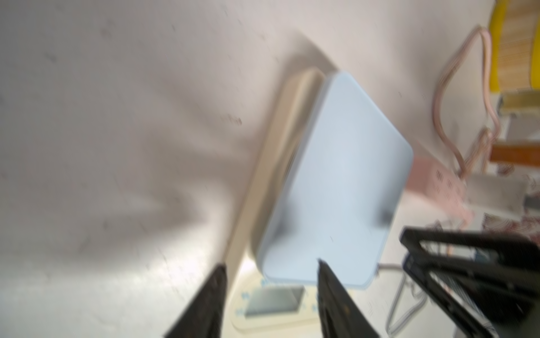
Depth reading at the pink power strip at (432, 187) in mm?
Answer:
about 228 mm
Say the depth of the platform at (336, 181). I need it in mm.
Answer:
about 123 mm
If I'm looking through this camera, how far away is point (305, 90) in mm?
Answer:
about 115 mm
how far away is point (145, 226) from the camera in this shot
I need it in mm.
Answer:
about 101 mm
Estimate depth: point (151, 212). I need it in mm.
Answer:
about 101 mm
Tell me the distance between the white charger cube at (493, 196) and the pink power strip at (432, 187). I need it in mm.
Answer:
about 126 mm
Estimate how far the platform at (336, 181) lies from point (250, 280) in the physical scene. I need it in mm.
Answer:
about 81 mm
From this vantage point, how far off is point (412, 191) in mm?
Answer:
about 231 mm
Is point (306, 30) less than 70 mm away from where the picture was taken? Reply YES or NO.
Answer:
NO
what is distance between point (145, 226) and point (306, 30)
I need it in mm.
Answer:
about 155 mm
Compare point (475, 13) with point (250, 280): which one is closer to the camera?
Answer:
point (250, 280)
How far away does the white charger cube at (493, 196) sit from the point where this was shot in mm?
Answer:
about 266 mm
